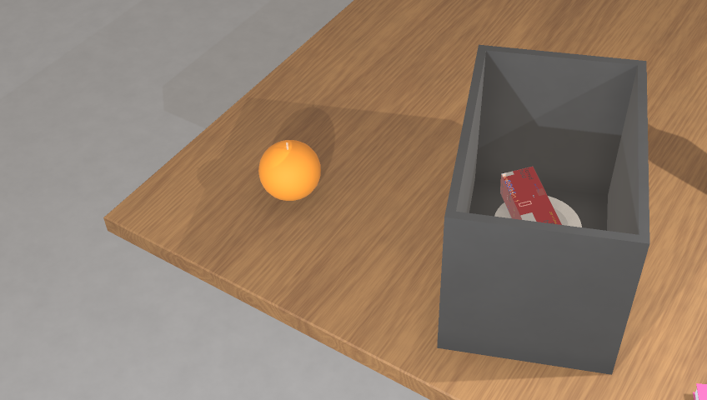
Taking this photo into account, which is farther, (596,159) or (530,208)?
(596,159)

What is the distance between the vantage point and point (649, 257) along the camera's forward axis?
1175mm

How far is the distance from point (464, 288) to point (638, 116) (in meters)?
0.275

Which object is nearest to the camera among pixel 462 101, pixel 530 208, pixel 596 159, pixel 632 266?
pixel 632 266

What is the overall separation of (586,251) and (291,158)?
44.2 centimetres

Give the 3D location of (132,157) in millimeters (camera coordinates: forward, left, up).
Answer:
(2387, 570, 108)

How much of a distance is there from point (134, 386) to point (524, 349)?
107.5 centimetres

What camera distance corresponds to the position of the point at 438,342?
1078 millimetres

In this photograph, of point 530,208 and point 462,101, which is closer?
point 530,208

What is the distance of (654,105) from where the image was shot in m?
1.388

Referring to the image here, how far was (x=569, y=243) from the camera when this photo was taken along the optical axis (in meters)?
0.920

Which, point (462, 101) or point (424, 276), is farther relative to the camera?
point (462, 101)

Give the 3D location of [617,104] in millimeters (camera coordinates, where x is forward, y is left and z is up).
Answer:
(1144, -326, 118)

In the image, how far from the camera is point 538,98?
3.816ft

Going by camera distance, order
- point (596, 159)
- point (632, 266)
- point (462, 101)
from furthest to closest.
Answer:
point (462, 101) > point (596, 159) > point (632, 266)

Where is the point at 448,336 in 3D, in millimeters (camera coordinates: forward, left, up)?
(1066, -109, -157)

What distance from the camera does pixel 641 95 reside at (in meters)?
1.058

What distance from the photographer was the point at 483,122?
3.965ft

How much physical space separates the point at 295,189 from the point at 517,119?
0.992 ft

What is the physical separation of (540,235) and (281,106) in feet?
1.974

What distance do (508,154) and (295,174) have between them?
0.937 feet

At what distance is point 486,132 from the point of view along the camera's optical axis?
1219 millimetres

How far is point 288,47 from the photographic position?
271.3 cm
